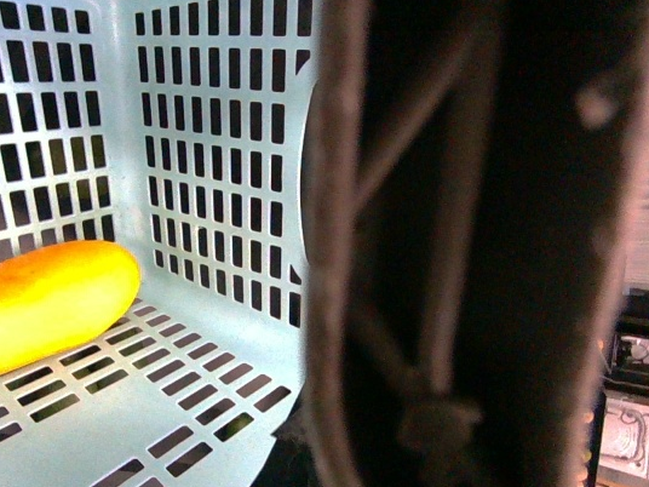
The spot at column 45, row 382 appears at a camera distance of 10.0 inches.
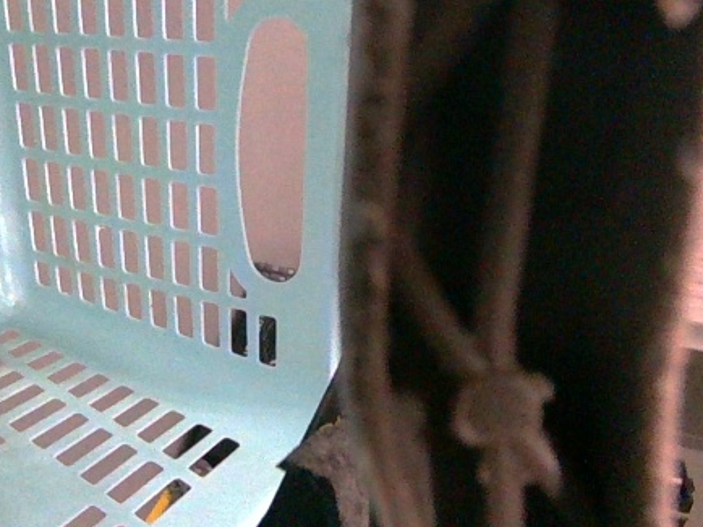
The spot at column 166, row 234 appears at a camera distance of 11.2 inches.
